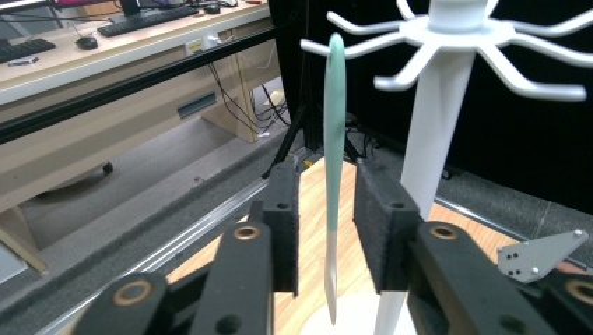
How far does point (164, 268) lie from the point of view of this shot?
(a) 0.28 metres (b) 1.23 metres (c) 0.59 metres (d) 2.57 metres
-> b
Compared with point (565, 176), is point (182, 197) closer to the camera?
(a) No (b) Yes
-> a
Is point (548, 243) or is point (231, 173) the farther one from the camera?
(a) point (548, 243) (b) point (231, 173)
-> b
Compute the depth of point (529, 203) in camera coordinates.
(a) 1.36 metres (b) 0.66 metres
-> a
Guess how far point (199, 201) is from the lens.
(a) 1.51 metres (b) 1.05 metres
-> a
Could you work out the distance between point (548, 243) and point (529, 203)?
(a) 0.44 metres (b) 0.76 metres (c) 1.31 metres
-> c
